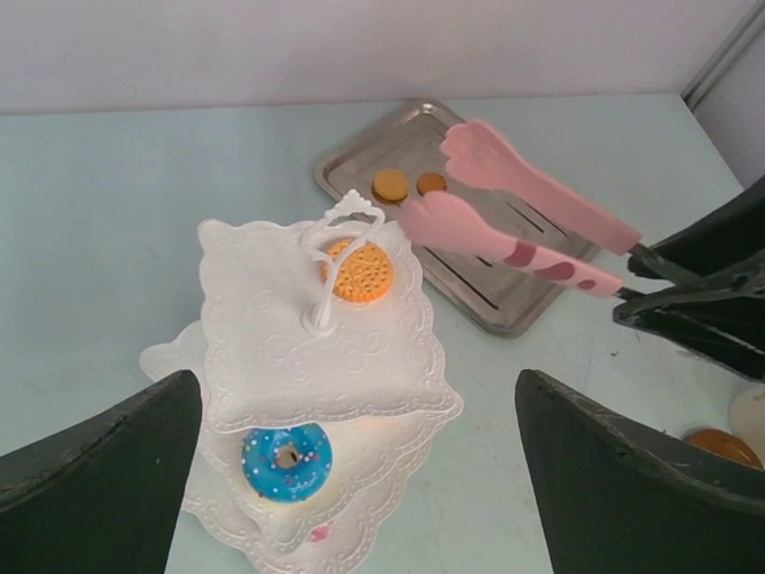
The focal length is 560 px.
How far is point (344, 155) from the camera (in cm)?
77.2
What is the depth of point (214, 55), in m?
0.715
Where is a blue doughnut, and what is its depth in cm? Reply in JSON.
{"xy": [286, 453], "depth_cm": 41.5}
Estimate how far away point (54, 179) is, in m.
0.683
